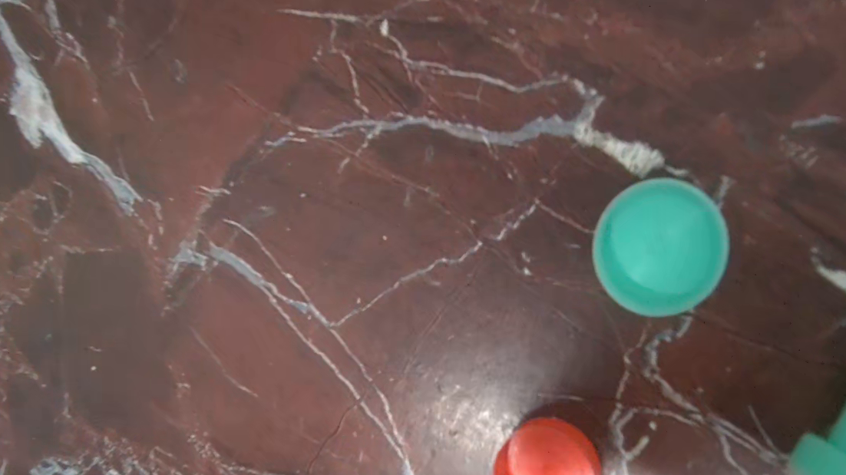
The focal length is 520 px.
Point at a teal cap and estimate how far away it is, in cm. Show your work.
Pixel: (661, 240)
Edges: (593, 247), (728, 247)
Apparent span = 728 - 593 = 135 px
Physical span ≈ 2.7 cm
Distance from the camera = focal length × physical span / apparent span = 520 × 2.7 / 135 = 10.4 cm
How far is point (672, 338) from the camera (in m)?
0.117
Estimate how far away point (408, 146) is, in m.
0.132
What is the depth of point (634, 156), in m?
0.114
